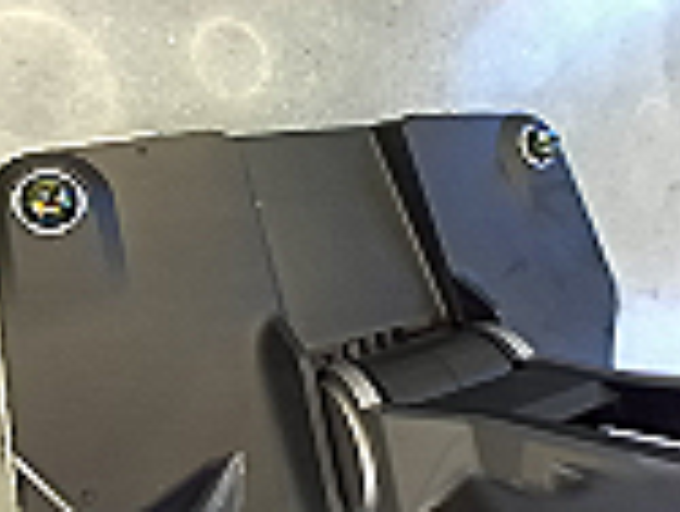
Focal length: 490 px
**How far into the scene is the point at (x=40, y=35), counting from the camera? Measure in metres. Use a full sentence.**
The point at (x=40, y=35) is at a depth of 0.688 m.

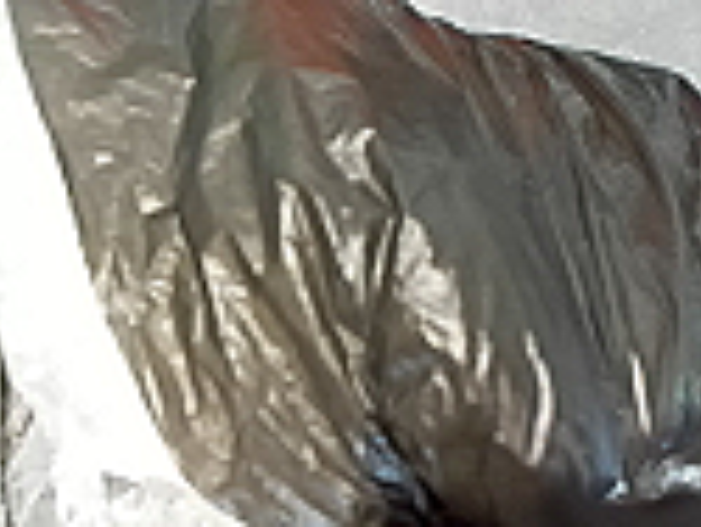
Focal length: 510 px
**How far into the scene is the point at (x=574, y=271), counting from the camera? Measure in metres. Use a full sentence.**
The point at (x=574, y=271) is at a depth of 0.124 m.

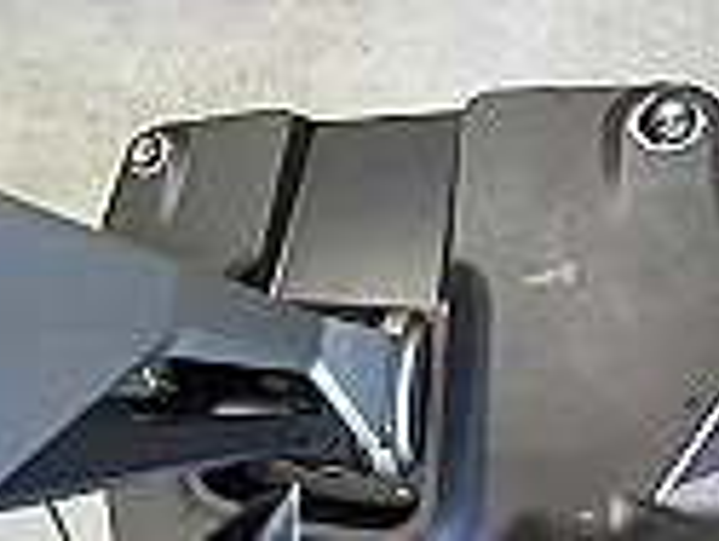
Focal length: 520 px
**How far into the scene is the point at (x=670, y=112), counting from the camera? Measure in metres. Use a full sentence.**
The point at (x=670, y=112) is at a depth of 0.412 m.

